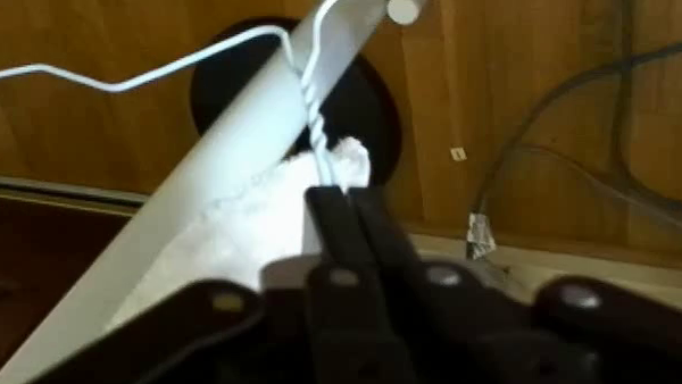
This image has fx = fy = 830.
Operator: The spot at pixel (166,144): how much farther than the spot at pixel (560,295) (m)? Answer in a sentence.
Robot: Behind the spot at pixel (560,295), at a greater camera distance, sits the spot at pixel (166,144), by 1.45 meters.
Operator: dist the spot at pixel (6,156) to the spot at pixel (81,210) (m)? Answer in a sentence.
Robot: The Euclidean distance from the spot at pixel (6,156) to the spot at pixel (81,210) measures 0.23 meters.
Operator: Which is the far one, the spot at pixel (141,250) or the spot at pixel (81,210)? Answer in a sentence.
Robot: In terms of distance to the camera, between the spot at pixel (141,250) and the spot at pixel (81,210) the larger belongs to the spot at pixel (81,210).
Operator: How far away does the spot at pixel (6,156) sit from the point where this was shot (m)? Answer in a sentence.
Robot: Looking through the camera, the spot at pixel (6,156) is about 1.81 meters away.
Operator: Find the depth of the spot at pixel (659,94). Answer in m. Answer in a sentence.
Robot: The distance from the camera to the spot at pixel (659,94) is 1.15 meters.
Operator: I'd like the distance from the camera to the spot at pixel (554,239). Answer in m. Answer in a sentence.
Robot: From the look of it, the spot at pixel (554,239) is 1.36 meters from the camera.
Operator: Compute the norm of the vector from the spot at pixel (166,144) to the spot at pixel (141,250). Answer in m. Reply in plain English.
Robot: Straight-line distance, the spot at pixel (166,144) to the spot at pixel (141,250): 1.26 meters.
